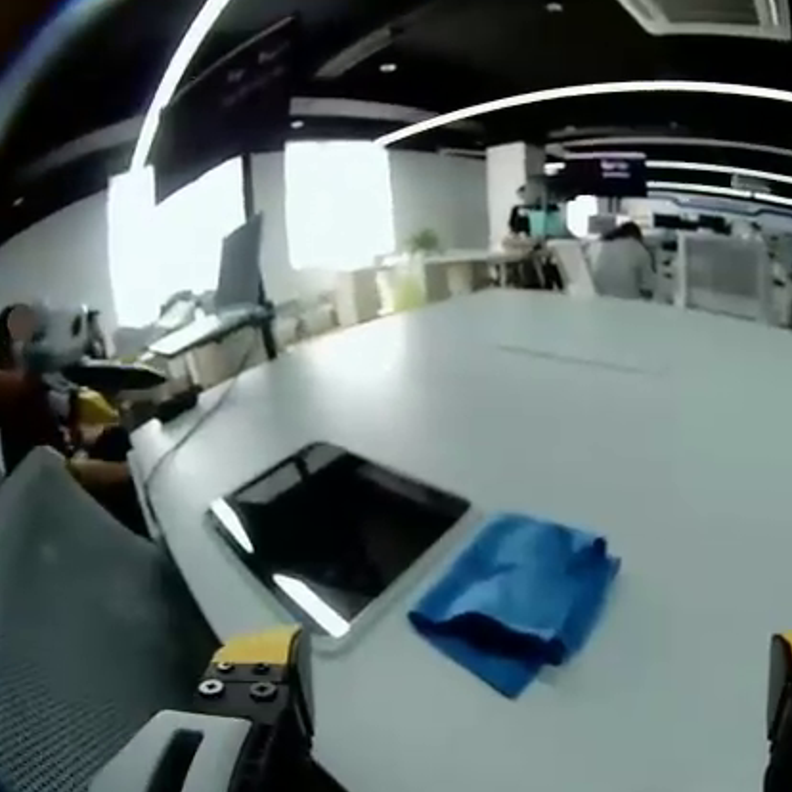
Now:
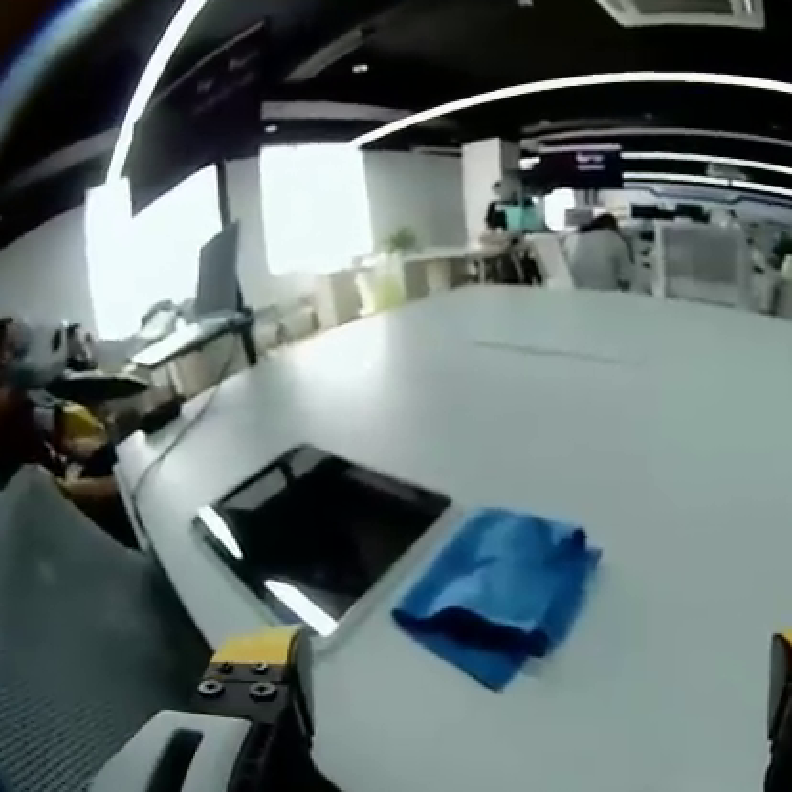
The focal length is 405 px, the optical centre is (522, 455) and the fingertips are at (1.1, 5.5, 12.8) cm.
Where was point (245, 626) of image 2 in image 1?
[253, 621]
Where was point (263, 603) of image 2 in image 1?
[273, 598]
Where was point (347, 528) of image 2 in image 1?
[357, 526]
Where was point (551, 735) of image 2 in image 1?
[564, 744]
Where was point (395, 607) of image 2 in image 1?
[411, 609]
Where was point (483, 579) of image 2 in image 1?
[502, 585]
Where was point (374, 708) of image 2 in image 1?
[384, 711]
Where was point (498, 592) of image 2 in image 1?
[517, 599]
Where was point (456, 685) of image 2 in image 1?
[470, 691]
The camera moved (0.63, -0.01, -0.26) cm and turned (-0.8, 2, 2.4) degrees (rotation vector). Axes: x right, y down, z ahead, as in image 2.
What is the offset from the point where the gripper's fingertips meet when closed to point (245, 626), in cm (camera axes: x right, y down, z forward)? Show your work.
In image 1: (253, 621)
Lens distortion: too large to triangulate
Depth ≈ 20.7 cm
Right of the camera ≈ -18.6 cm
Down from the camera ≈ 11.5 cm
From the fingertips = (right, down, depth) − fingertips = (-18.6, 11.5, 20.7) − (1.1, 5.5, 12.8) = (-19.7, 6.0, 7.9) cm
Would closing now pinch that exact spot? no
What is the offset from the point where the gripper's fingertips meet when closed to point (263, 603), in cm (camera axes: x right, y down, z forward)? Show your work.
In image 1: (273, 598)
Lens distortion: too large to triangulate
Depth ≈ 22.2 cm
Right of the camera ≈ -17.8 cm
Down from the camera ≈ 10.1 cm
From the fingertips = (right, down, depth) − fingertips = (-17.8, 10.1, 22.2) − (1.1, 5.5, 12.8) = (-18.9, 4.6, 9.4) cm
Would closing now pinch that exact spot? no
